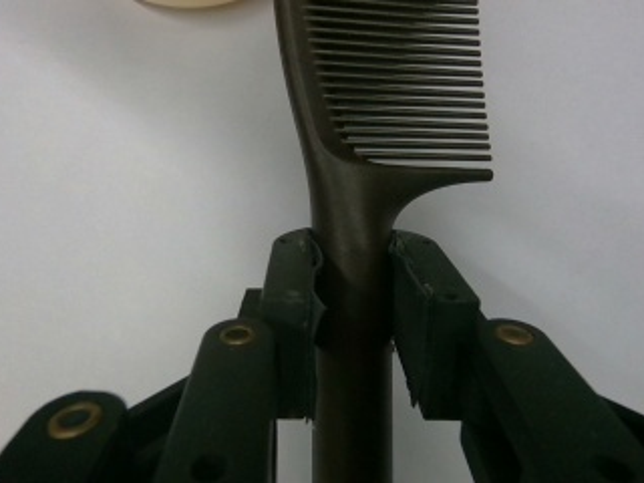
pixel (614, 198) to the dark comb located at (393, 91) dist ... 112 mm
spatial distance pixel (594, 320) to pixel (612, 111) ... 79 mm
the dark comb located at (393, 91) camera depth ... 85 mm
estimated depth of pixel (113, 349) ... 140 mm
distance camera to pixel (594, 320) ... 143 mm
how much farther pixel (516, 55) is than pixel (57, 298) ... 24 mm
